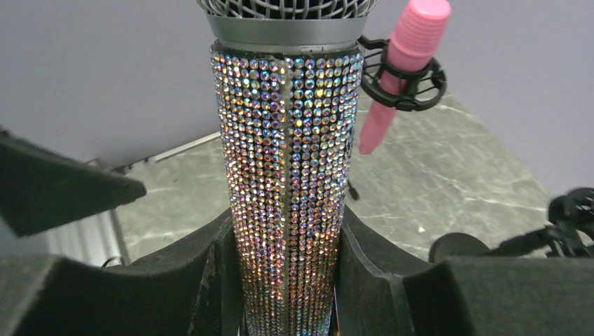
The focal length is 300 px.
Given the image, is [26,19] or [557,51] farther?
[557,51]

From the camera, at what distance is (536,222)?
53.5cm

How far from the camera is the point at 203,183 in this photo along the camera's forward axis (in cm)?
52.5

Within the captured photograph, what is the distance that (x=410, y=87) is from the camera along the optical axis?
0.314 metres

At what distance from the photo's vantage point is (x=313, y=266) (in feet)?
0.306

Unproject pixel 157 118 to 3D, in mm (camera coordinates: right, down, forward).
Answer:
(-250, -83, 521)

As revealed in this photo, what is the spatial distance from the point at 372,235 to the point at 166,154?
0.535m

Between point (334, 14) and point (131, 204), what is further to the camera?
point (131, 204)

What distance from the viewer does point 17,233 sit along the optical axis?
0.607 feet

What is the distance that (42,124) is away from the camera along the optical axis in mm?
426

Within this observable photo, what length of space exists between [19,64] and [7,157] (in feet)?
0.910

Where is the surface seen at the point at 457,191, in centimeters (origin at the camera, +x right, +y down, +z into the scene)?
(28.5, 4.6, 55.5)

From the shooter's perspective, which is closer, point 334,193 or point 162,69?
point 334,193

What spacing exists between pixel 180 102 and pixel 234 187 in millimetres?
487

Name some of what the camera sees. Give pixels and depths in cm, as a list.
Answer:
- microphone (287, 176): 7.8 cm

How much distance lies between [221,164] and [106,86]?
0.210 meters

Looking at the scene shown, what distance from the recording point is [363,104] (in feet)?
2.107

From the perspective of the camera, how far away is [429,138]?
0.610 m
